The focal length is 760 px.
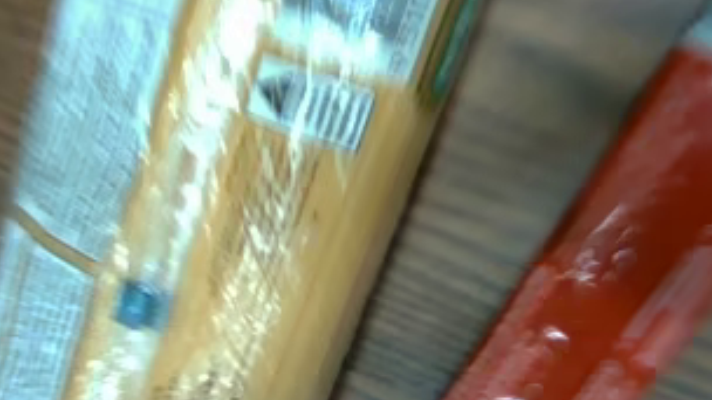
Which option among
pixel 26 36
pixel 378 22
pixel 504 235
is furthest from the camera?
pixel 26 36

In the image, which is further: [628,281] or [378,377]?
[378,377]

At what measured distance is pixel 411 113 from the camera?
0.450 ft

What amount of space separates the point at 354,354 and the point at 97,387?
5.4 centimetres

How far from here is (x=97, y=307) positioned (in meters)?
0.145

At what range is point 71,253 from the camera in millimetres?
147

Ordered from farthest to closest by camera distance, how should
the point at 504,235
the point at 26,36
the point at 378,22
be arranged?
the point at 26,36, the point at 504,235, the point at 378,22

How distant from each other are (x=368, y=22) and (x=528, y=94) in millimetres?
37

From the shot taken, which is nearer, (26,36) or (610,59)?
(610,59)

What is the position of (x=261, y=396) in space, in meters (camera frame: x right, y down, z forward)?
(-0.018, 0.037, 0.143)

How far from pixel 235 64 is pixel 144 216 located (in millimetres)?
33

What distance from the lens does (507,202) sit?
0.151m

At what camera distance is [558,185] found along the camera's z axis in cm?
14.8

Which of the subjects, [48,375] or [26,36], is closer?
[48,375]

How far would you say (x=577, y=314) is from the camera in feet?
0.454

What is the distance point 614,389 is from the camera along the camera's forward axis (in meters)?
0.136

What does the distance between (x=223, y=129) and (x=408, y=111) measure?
0.033m

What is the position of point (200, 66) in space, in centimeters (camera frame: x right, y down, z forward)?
(-2.8, -2.4, 13.7)

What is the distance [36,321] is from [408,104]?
0.086 m

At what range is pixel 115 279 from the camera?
5.65 inches

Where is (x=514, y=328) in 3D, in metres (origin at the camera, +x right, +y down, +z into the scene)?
(0.029, 0.024, 0.143)

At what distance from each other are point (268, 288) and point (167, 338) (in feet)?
0.073

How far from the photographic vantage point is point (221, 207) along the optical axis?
139 mm
